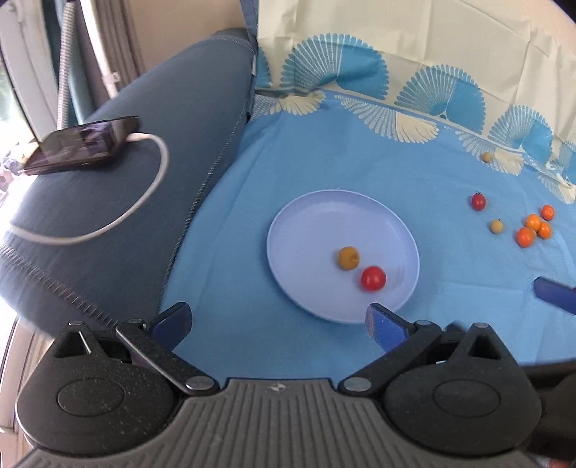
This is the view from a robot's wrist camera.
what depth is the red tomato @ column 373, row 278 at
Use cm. Roughly 28.6 cm.
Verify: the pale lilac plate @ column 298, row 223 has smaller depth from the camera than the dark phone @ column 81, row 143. Nope.
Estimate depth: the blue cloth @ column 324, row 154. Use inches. Roughly 17.3 in.
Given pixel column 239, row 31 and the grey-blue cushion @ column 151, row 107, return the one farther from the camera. Pixel column 239, row 31.
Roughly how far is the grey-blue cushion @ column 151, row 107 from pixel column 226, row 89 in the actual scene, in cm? Roughly 16.7 cm.
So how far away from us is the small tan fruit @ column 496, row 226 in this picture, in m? Roughly 0.347 m.
